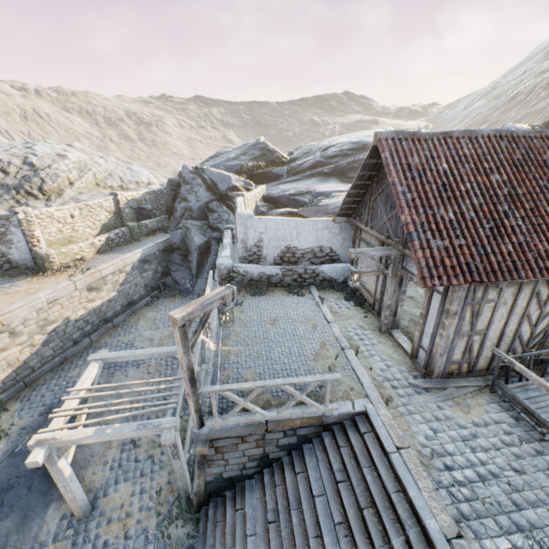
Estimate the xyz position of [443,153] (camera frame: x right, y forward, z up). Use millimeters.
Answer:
(4496, 7285, 3221)

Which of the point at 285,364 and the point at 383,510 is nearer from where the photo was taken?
the point at 383,510

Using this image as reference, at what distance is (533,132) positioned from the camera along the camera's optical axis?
779 centimetres

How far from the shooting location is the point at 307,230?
11.9 m

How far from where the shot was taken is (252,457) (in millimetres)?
6852

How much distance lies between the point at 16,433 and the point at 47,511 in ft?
12.1

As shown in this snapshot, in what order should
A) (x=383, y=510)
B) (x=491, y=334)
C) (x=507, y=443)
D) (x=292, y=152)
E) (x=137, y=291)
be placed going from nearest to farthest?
1. (x=383, y=510)
2. (x=507, y=443)
3. (x=491, y=334)
4. (x=137, y=291)
5. (x=292, y=152)

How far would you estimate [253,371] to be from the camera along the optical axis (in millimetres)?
7723

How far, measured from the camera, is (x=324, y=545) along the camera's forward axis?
5.18 metres

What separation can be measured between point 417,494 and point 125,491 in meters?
7.91

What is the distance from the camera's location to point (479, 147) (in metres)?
7.47

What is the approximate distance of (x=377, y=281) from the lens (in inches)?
385

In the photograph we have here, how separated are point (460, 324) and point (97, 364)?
10.3 metres

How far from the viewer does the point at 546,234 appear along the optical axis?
6527mm

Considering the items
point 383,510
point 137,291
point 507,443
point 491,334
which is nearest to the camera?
point 383,510

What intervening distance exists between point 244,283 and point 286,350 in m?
4.75

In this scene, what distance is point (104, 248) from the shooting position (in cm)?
1744

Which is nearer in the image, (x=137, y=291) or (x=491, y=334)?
(x=491, y=334)

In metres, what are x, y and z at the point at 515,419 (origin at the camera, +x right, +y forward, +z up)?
(5.49, 6.24, -3.29)

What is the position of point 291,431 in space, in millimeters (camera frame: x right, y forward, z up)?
(404, 6637, -3785)

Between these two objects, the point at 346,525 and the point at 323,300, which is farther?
the point at 323,300

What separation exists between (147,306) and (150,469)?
1073 centimetres

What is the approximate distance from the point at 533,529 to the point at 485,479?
2.62 feet
